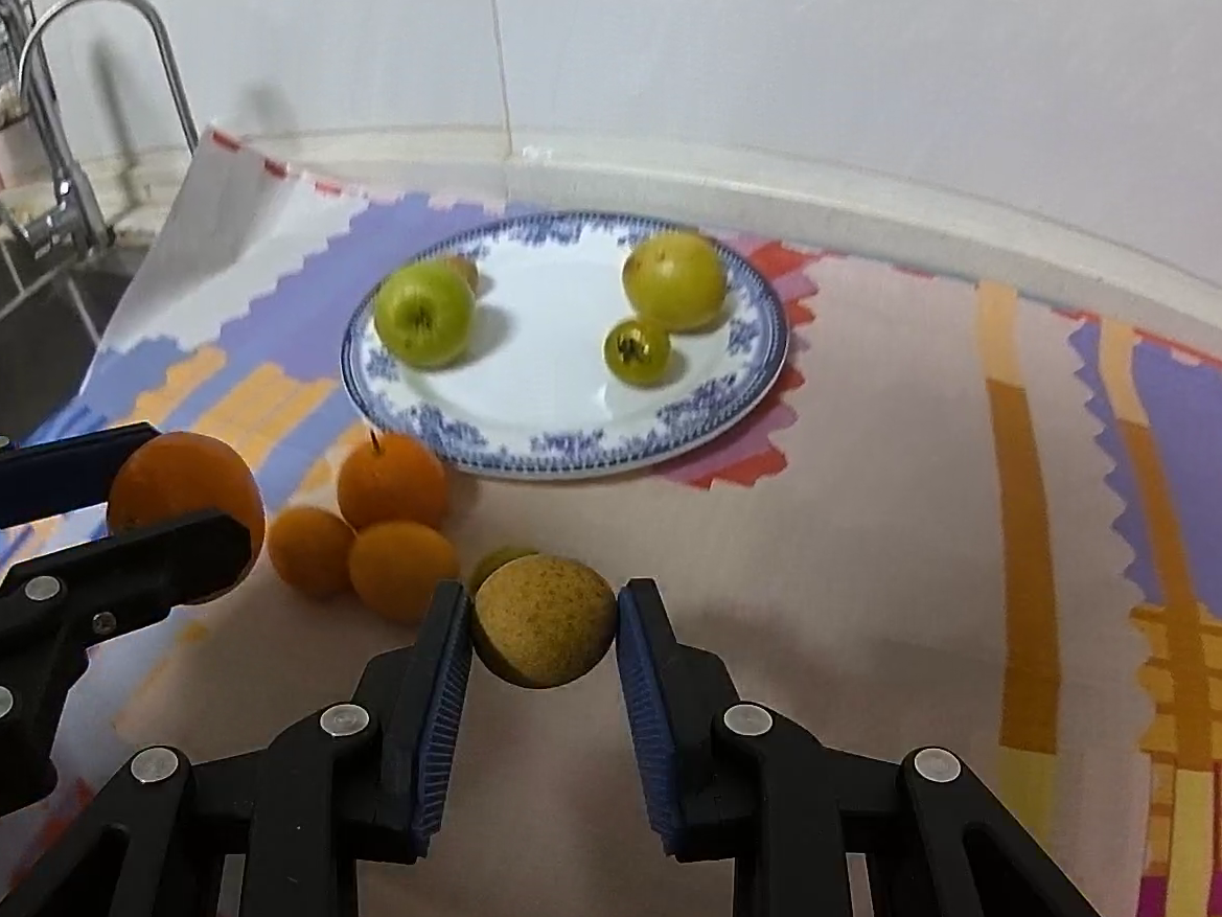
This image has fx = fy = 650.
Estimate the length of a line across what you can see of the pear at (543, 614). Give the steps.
Actual size ~ 2.5 cm
Endpoints: (541, 689), (545, 553)
Size in pixels = sqrt((545 - 541)**2 + (689 - 553)**2) = 136 px
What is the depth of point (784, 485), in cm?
23.7
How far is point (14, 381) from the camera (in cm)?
46.8
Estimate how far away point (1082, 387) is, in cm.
25.7
